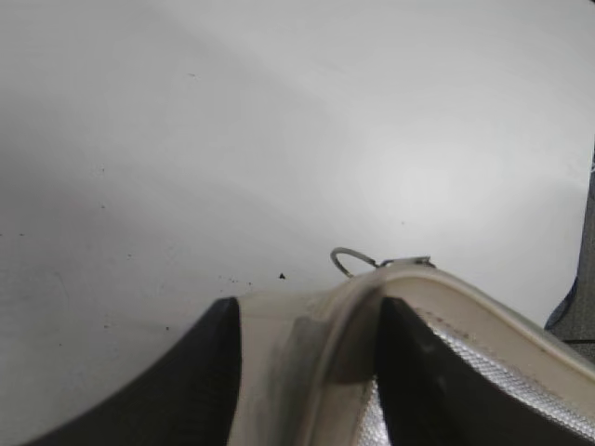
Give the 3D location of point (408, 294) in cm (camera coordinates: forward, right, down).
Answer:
(13.2, 3.2, 2.5)

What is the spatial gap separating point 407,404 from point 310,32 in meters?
0.265

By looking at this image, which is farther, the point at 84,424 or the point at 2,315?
the point at 2,315

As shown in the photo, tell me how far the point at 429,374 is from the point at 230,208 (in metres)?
0.196

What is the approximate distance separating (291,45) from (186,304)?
175mm

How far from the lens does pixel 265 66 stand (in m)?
0.290

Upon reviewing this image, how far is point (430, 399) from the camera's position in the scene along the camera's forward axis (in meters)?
0.077

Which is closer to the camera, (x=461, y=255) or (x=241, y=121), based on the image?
(x=241, y=121)

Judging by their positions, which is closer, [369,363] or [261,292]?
[369,363]

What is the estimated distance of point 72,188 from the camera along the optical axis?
23.8 centimetres

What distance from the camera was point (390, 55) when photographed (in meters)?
0.326

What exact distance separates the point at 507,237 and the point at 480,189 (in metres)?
0.040

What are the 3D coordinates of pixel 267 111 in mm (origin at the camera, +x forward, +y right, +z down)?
(285, -19, -60)

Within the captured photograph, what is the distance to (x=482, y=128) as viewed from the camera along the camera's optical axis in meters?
0.344

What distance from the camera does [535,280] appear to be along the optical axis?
33.8cm

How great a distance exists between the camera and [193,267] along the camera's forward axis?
252mm

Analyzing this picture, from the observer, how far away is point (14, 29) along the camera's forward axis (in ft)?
0.792
